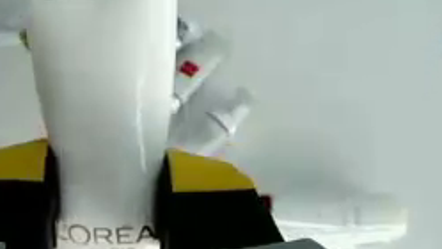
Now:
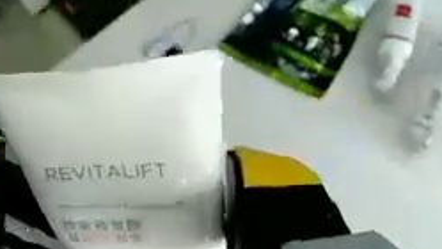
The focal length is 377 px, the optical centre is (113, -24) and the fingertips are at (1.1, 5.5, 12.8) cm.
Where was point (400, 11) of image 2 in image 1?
[185, 68]
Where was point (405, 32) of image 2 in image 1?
[179, 89]
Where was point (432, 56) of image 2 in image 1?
[191, 120]
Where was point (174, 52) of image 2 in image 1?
out of view
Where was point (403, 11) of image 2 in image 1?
[188, 69]
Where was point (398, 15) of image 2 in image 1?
[181, 70]
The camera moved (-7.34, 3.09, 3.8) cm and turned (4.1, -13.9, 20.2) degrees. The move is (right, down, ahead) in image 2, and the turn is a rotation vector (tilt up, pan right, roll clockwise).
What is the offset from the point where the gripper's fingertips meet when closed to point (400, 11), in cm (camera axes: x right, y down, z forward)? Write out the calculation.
Match in image 1: (185, 68)
Lens distortion: too large to triangulate
Depth: about 23.6 cm
Right of the camera: about 22.8 cm
Down from the camera: about 2.8 cm
Offset = (right, down, depth) - fingertips = (22.8, 2.8, 23.6) - (1.1, 5.5, 12.8) = (21.7, -2.7, 10.8) cm
Between the fingers? no
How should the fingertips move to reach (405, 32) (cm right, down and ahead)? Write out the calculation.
Match in image 1: (179, 89)
Lens distortion: too large to triangulate
Depth: about 22.1 cm
Right of the camera: about 22.2 cm
Down from the camera: about 4.3 cm
Offset = (right, down, depth) - fingertips = (22.2, 4.3, 22.1) - (1.1, 5.5, 12.8) = (21.1, -1.2, 9.3) cm
Between the fingers? no
